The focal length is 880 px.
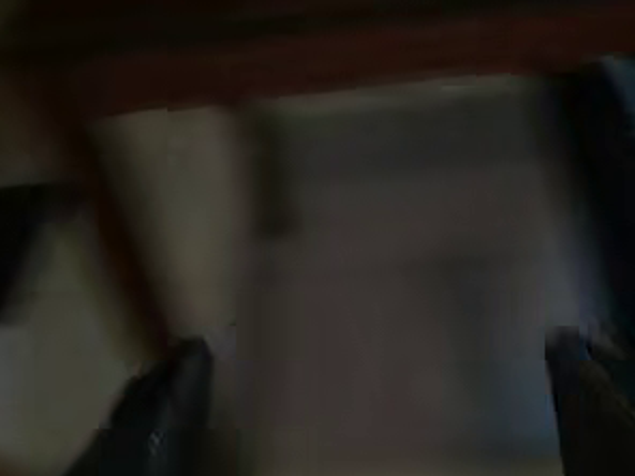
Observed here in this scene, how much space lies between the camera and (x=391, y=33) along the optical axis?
0.513m

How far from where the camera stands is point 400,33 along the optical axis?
0.514m

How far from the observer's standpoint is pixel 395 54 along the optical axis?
52.4cm

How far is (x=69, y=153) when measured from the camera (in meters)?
0.591

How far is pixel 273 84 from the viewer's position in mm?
542

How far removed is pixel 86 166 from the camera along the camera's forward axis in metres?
0.596

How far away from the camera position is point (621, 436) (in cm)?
8.3

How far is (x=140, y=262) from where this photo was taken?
0.668m

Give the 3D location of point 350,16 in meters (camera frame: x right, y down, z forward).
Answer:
(0.019, -0.129, 0.509)

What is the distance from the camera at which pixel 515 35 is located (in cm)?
51.6
